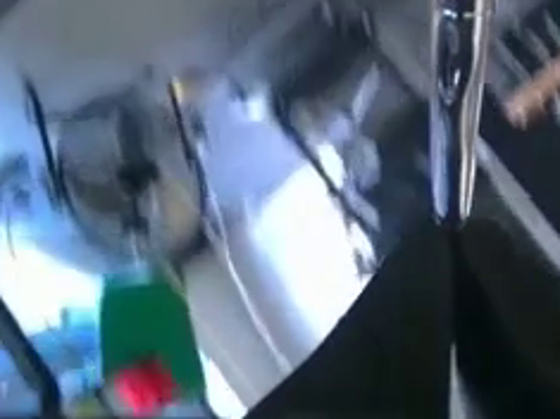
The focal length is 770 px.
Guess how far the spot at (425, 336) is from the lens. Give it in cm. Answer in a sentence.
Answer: Looking through the camera, the spot at (425, 336) is about 7.2 centimeters away.
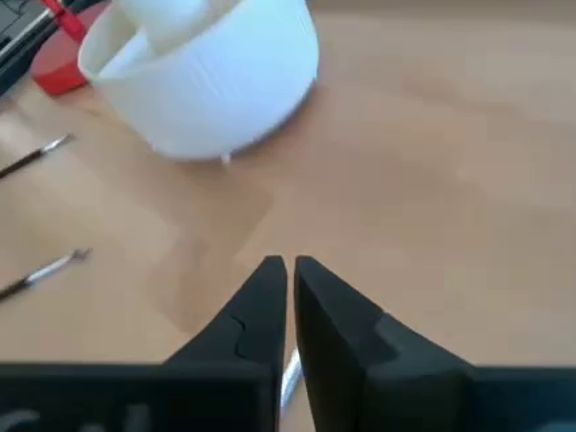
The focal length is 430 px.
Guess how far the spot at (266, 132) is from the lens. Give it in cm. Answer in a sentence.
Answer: Looking through the camera, the spot at (266, 132) is about 30.7 centimeters away.
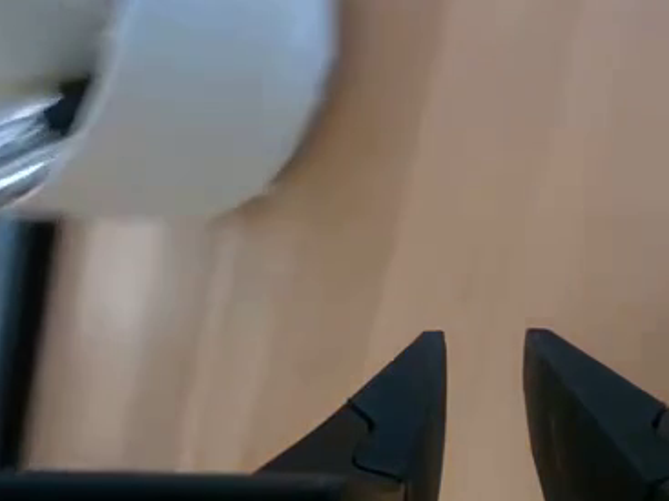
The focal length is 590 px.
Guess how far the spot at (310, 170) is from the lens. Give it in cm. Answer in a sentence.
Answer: Looking through the camera, the spot at (310, 170) is about 23.4 centimeters away.
